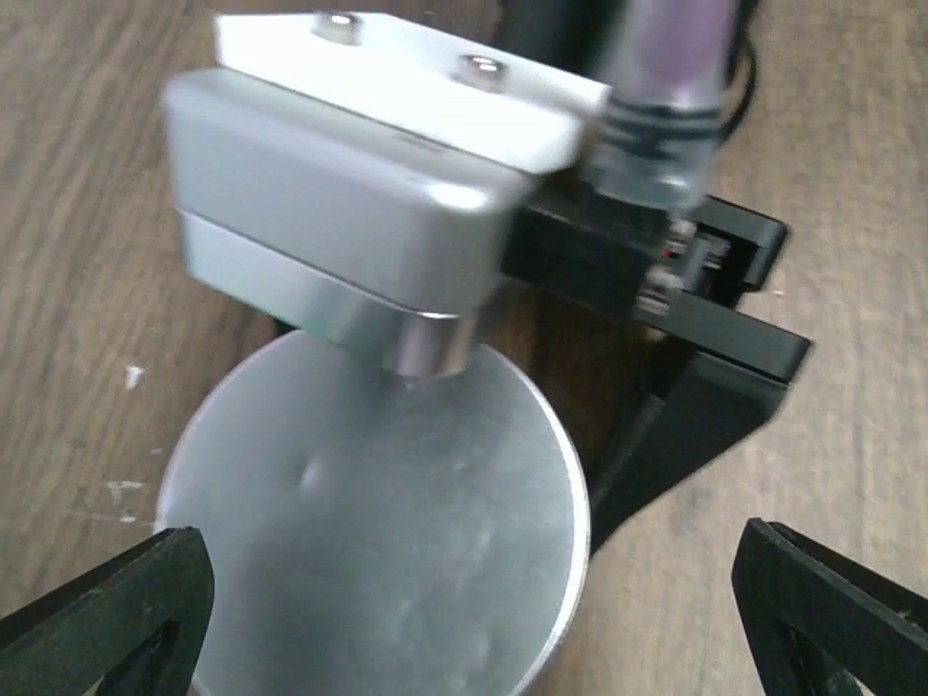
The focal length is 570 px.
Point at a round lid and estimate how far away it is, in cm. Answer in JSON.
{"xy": [395, 522], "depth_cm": 10.6}
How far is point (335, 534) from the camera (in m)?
0.106
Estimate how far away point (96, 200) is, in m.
0.211
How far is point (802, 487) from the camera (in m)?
0.162
